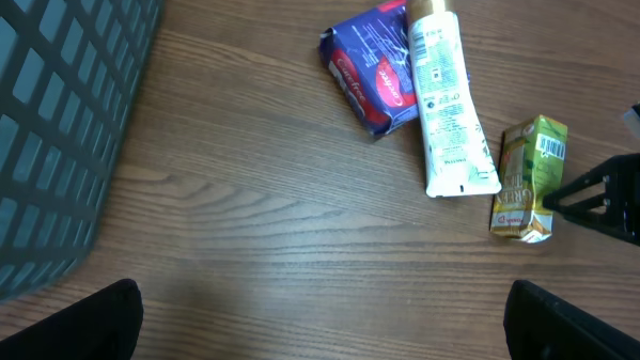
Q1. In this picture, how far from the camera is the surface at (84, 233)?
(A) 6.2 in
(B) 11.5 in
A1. B

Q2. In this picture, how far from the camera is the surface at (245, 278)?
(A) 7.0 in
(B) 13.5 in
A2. B

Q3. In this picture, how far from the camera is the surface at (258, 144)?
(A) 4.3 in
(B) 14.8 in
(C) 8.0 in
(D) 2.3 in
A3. B

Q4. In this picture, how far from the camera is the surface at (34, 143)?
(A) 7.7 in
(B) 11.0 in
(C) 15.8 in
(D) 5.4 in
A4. A

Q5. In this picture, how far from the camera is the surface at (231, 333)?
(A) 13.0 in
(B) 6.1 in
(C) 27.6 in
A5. A

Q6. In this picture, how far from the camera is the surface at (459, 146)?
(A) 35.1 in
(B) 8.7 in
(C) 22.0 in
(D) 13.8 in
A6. D

